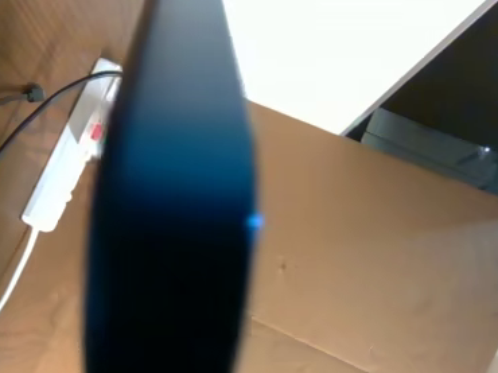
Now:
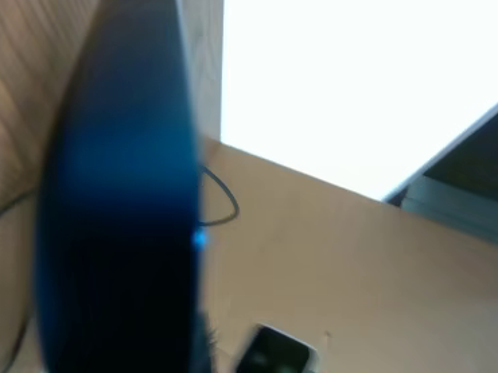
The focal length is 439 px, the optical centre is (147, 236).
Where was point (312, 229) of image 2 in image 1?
[272, 164]
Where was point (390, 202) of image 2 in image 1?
[350, 136]
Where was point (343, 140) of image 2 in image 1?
[305, 70]
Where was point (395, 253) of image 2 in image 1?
[351, 187]
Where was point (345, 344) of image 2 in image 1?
[300, 276]
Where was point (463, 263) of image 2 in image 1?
[415, 196]
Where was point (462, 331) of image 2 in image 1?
[409, 262]
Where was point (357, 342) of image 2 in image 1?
[311, 274]
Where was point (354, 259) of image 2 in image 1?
[312, 193]
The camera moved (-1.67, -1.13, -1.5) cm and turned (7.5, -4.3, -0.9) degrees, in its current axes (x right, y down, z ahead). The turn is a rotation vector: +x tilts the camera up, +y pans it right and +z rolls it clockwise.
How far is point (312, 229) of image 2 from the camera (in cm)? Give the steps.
Same point in image 1: (272, 164)
Lens distortion: small
With the camera's turn undone = (272, 164) rotated by (-7.5, 4.3, 0.9) degrees = (307, 223)
Parallax in y = 223 - 229 = -6 px, too small to triangulate
Estimated depth ≈ 88.6 cm
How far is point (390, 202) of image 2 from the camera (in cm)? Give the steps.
Same point in image 1: (350, 136)
Lens distortion: small
With the camera's turn undone = (350, 136) rotated by (-7.5, 4.3, 0.9) degrees = (388, 196)
Parallax in y = 196 - 202 = -6 px, too small to triangulate
Estimated depth ≈ 87.7 cm
